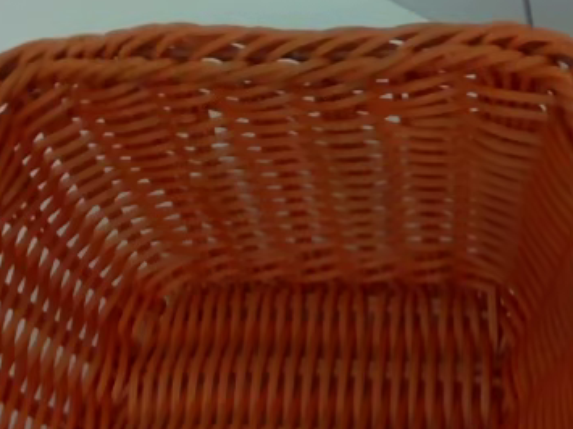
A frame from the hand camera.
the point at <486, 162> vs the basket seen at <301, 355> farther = the basket seen at <301, 355>
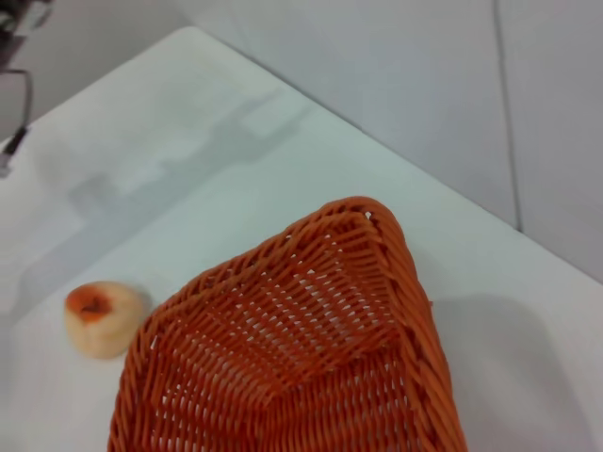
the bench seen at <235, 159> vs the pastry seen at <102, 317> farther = the bench
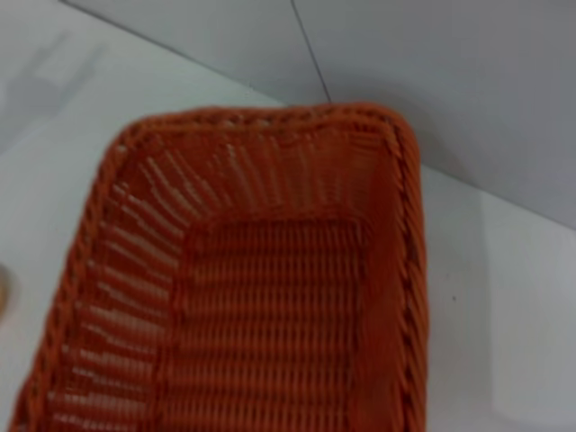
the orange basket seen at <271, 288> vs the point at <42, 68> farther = the point at <42, 68>
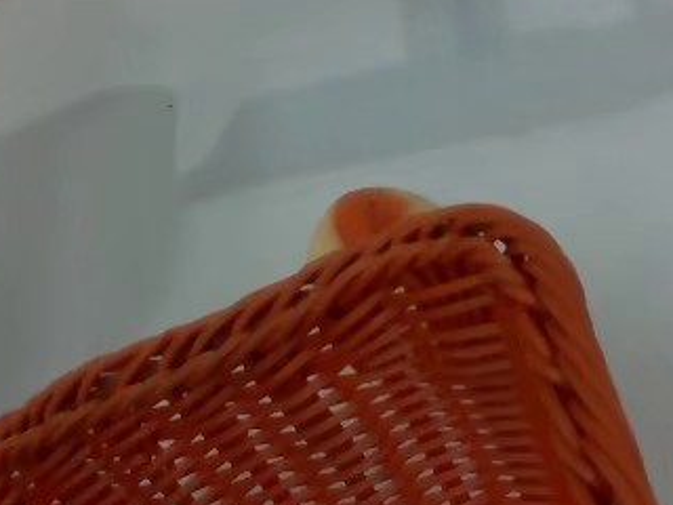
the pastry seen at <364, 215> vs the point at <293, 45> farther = the point at <293, 45>
